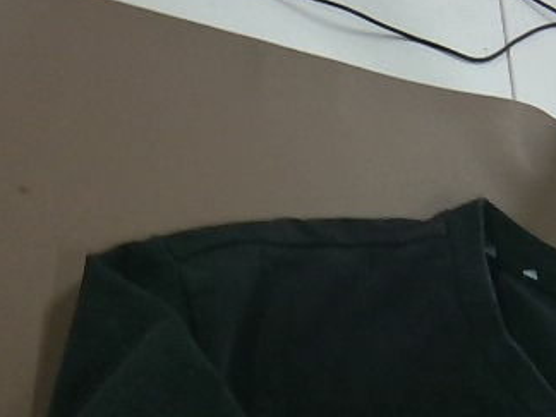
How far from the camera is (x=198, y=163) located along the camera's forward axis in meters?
0.333

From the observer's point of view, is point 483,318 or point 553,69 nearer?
point 483,318

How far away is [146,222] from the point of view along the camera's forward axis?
1.016 feet

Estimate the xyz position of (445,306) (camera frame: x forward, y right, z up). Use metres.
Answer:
(0.312, 0.067, -0.039)

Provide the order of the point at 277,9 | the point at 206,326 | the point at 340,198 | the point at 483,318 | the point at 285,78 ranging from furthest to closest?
the point at 277,9, the point at 285,78, the point at 340,198, the point at 483,318, the point at 206,326

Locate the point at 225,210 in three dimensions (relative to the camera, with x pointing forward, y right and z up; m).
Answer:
(0.323, -0.021, -0.001)

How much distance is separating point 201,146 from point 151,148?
0.020 m

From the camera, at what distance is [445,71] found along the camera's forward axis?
591 millimetres

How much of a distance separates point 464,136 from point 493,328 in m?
0.113

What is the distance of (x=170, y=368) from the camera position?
260mm

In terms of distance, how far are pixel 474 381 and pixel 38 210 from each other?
0.174 m

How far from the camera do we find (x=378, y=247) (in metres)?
0.323

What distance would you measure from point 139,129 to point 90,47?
0.155 feet

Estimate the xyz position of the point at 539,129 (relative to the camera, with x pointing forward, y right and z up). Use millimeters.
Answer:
(400, 132, 40)

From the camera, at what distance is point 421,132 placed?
37.9cm

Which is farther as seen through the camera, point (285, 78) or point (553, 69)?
point (553, 69)

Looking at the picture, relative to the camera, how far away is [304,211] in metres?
0.333

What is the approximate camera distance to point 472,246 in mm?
327

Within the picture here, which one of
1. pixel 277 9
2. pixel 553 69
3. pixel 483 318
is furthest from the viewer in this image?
pixel 553 69

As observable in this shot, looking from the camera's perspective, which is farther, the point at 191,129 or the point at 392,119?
the point at 392,119

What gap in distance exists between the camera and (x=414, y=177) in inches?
14.22

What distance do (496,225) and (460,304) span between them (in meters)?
0.050
